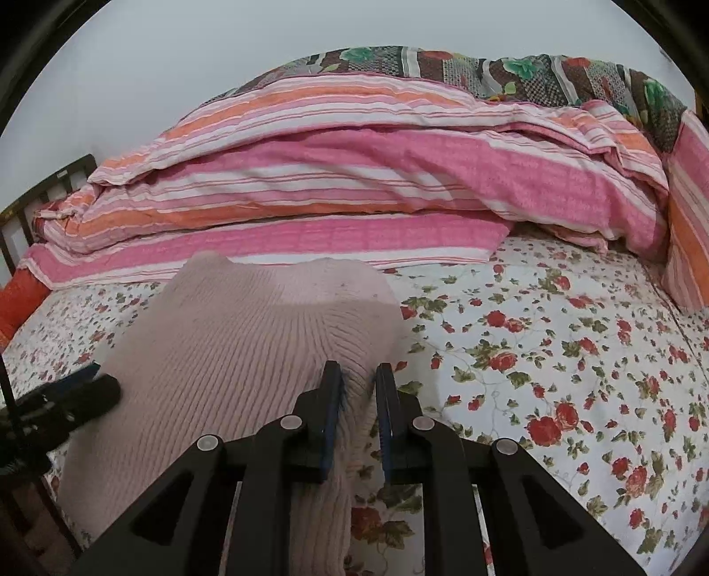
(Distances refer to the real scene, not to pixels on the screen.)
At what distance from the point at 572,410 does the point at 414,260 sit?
20.1 centimetres

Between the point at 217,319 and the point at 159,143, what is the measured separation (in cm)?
46.5

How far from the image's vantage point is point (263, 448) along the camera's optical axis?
6.5 cm

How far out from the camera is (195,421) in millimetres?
102

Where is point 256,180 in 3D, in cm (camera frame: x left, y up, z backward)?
(12.8, 15.0, -29.8)

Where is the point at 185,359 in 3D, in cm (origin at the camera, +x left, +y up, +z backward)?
(10.2, -3.4, -13.4)

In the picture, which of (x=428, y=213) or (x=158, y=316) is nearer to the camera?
(x=158, y=316)

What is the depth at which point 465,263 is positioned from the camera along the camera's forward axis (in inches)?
10.42

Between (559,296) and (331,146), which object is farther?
(331,146)

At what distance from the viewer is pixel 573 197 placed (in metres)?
0.234

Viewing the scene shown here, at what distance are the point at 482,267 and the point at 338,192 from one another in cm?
18.1

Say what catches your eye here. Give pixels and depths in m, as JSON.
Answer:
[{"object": "bed", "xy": [554, 355], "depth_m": 0.165}, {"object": "knit", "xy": [231, 355], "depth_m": 0.136}]

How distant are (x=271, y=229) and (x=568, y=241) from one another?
1.339 feet

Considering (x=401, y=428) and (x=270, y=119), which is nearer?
(x=401, y=428)

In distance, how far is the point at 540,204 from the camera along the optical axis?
248 mm

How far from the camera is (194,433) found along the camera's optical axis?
0.318 feet

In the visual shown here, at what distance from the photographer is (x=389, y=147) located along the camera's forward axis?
0.253m

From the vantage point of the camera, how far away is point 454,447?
2.67 inches
